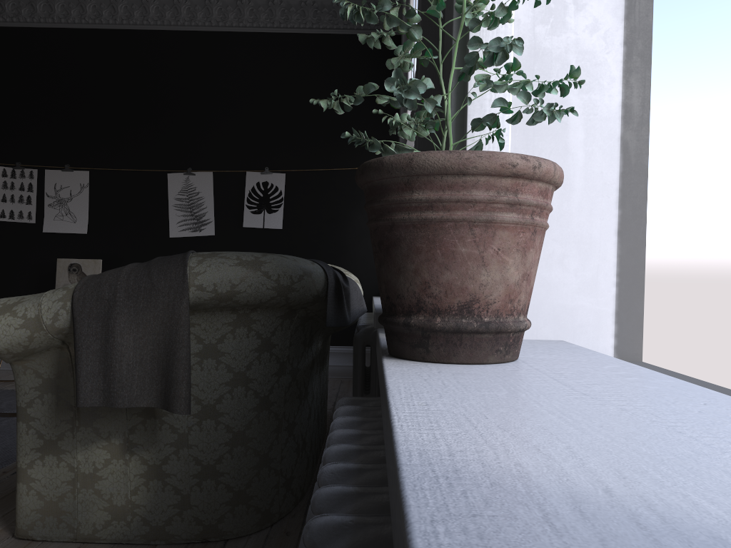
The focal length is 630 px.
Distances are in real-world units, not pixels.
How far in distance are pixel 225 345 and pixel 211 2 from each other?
202 inches

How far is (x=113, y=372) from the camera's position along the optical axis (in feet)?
7.10

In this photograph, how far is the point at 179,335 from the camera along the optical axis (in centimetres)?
218

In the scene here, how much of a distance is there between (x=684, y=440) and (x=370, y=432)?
0.49 m

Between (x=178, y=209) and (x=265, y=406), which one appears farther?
(x=178, y=209)

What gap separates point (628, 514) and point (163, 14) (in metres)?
7.04

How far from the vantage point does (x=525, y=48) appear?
1512mm

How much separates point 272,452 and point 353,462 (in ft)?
6.30

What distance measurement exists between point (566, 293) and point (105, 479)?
1.87m

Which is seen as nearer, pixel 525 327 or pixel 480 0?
pixel 525 327

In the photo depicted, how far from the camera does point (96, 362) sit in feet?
7.11

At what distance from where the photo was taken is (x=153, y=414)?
7.91 feet

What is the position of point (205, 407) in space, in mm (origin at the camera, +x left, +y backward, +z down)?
(615, -2440, 467)

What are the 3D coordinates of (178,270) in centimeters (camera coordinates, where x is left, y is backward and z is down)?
(65, -221, -6)

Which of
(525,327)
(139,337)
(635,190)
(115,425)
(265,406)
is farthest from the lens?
(265,406)

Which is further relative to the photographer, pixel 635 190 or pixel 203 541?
pixel 203 541

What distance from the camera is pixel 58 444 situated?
2417 mm

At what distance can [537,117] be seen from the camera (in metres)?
1.09

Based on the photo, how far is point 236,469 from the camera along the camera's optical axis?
2.49 m

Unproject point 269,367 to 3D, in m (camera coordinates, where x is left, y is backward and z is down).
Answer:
(0.39, -2.58, 0.33)

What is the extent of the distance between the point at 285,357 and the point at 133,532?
2.89 feet

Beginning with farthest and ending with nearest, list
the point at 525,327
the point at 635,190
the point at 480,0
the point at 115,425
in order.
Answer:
the point at 115,425
the point at 635,190
the point at 480,0
the point at 525,327

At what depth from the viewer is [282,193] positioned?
6477 millimetres
